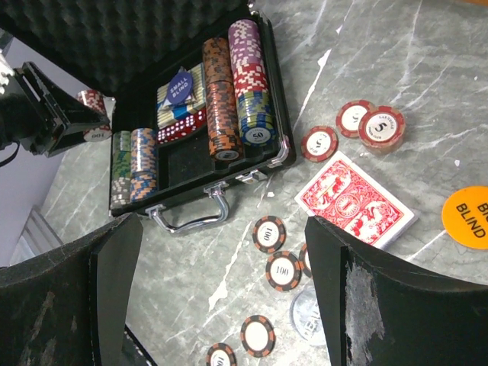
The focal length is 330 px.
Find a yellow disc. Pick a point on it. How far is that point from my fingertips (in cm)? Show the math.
Where the fingertips would meet: at (222, 223), depth ≈ 14.9 cm
Yellow disc: at (482, 217), depth ≈ 25.1 cm
Forward = object depth - fingertip depth = 25.1 - 14.9 = 10.2 cm
Right of the fingertips ≈ 19.5 cm
Down from the fingertips ≈ 0.9 cm
Total distance = √(forward² + right² + down²) = √(10.2² + 19.5² + 0.9²) = 22.0 cm
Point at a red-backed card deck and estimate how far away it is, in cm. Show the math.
Position in the image: (342, 196)
Opposite edges: (315, 175), (393, 240)
Span in the image = √((393 - 315)² + (240 - 175)²) = 102 px
True span ≈ 9.1 cm
Distance = focal length · true span / span in the image = 330 · 9.1 / 102 = 29.4 cm
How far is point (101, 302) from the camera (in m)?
0.106
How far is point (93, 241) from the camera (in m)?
0.107
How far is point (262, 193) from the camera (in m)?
0.379
